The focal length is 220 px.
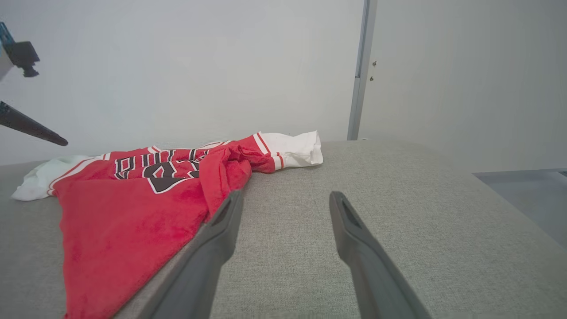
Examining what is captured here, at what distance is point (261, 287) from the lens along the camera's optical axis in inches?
7.16

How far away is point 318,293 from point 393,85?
25.36 inches

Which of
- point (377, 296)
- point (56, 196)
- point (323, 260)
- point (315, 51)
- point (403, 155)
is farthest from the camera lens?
point (315, 51)

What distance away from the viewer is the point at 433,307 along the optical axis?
0.557ft

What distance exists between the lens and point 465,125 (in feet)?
2.306

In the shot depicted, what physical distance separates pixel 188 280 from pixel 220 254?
1.9 cm

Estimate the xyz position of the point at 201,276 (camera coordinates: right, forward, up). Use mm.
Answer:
(-26, 68, -31)

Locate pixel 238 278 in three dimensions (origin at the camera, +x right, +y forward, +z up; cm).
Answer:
(-3.9, 18.7, -8.8)

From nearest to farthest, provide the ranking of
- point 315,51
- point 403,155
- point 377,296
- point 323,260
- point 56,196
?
point 377,296 < point 323,260 < point 56,196 < point 403,155 < point 315,51

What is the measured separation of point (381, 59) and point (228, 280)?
0.654 metres

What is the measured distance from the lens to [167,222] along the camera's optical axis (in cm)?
23.6

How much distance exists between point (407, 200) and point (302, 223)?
0.144 meters

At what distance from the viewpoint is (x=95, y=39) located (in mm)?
468

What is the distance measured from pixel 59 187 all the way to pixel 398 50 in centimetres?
77.5

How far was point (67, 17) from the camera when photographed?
17.25 inches

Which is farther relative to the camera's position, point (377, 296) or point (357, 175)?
point (357, 175)

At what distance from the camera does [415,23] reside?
0.551 m

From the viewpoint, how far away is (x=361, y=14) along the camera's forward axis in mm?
519

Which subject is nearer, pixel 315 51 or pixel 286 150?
pixel 286 150

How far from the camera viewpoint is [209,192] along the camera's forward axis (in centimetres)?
25.2

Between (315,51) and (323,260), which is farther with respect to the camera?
(315,51)

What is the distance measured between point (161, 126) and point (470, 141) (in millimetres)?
980

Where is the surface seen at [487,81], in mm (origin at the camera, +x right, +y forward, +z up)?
(611, 632, 286)
